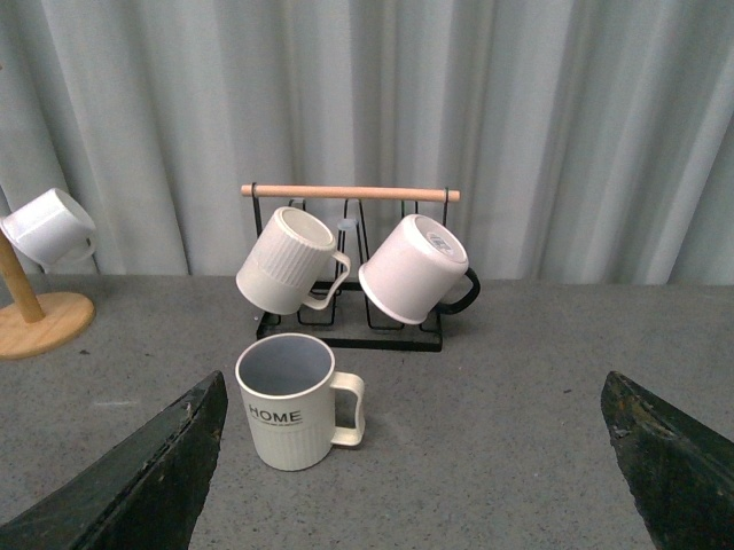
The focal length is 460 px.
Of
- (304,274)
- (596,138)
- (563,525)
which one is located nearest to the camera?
(563,525)

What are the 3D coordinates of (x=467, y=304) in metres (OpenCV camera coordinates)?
(0.113, 0.027, 0.519)

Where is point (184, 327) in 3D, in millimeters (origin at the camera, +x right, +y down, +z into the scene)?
(-237, 60, 588)

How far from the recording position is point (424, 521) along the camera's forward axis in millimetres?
363

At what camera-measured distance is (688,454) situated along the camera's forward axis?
7.5cm

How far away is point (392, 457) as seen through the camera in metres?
0.416

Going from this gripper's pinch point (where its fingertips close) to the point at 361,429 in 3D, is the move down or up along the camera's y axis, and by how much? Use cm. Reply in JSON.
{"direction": "down", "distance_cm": 11.2}

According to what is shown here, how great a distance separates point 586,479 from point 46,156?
0.742 meters

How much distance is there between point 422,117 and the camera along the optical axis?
60.0 centimetres

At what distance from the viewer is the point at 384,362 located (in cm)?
53.0

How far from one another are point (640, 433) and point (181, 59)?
625 mm

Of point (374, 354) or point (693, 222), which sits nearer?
point (374, 354)

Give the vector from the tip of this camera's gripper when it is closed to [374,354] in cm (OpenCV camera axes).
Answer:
(0.0, 6.6, 44.4)

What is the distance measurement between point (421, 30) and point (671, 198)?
0.414 m

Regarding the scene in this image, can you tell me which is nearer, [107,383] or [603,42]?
[107,383]

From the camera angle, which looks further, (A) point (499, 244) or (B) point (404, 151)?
(A) point (499, 244)

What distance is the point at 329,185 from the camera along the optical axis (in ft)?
2.093

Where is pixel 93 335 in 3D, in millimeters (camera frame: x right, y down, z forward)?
(-348, 69, 574)

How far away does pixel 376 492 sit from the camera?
386 mm

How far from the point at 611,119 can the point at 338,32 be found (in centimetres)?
36.6

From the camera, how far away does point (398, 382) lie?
1.651ft

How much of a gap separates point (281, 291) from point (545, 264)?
0.446 metres

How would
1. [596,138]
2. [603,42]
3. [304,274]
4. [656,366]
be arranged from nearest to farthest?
[304,274], [656,366], [603,42], [596,138]

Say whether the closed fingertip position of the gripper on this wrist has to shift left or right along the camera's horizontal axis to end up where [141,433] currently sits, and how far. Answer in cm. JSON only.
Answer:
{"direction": "left", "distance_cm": 4.6}

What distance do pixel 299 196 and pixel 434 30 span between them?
9.99 inches

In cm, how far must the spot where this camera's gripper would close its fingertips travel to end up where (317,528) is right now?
31.5

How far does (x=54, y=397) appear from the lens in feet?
1.575
